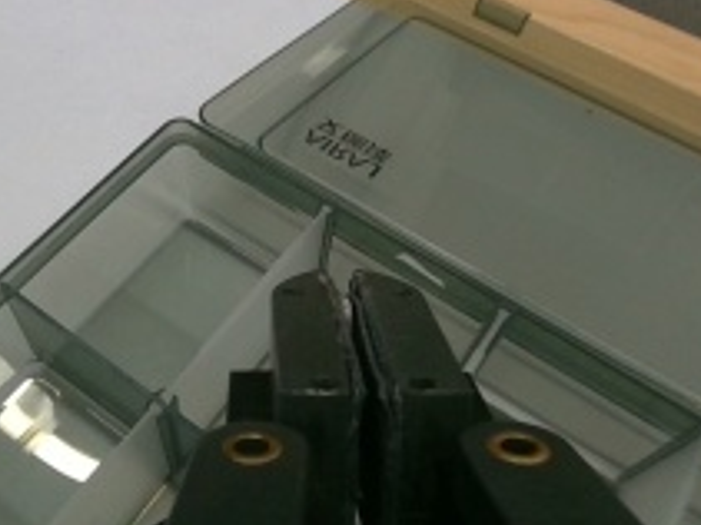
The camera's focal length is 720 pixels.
I need to know which is nearer the camera, point column 599, row 267 or point column 230, row 41. -> Point column 599, row 267
Is point column 78, row 21 nearer the camera than point column 137, row 413, or is it the reverse? -> Point column 137, row 413
So how far away from us is point column 8, row 28 in this picture? No need to be exact. -> 26 centimetres
point column 131, row 220 vs point column 679, row 407, which is further away -> Point column 131, row 220
